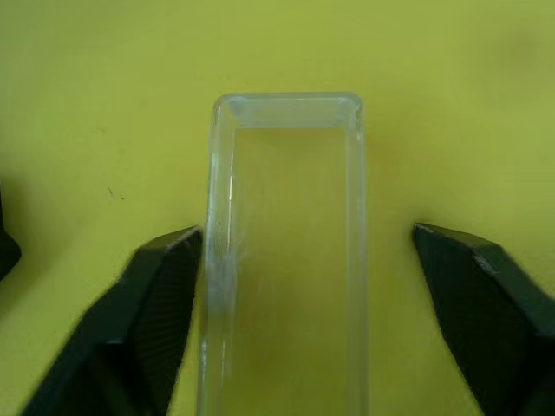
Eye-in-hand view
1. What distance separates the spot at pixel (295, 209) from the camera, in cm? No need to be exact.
Depth: 10 cm.
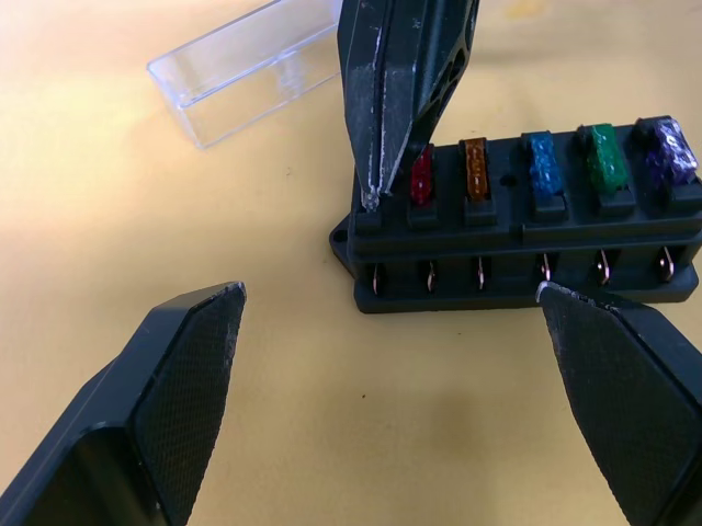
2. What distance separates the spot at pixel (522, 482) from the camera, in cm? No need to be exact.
Depth: 10 cm.
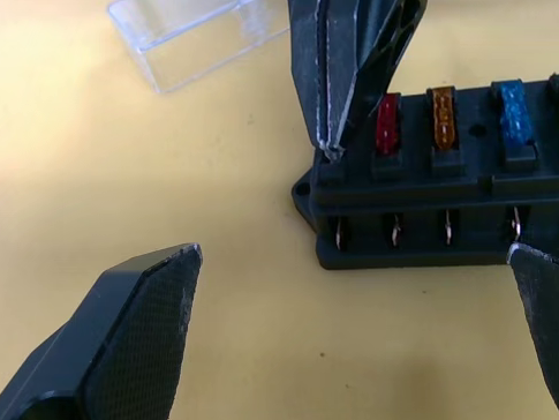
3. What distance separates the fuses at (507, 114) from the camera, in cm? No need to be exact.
Depth: 11 cm.
